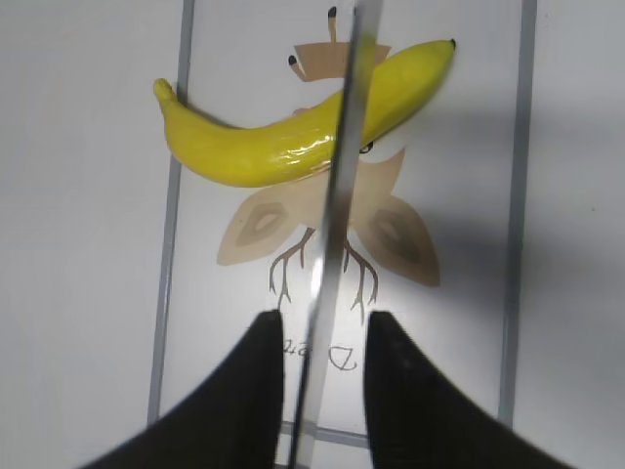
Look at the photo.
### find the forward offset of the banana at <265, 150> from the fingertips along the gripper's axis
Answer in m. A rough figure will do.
0.17 metres

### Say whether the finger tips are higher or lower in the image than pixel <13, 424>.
higher

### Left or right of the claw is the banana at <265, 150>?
left

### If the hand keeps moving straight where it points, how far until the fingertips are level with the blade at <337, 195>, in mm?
183 millimetres

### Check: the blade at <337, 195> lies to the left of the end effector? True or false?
false

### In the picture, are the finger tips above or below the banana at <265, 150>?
below

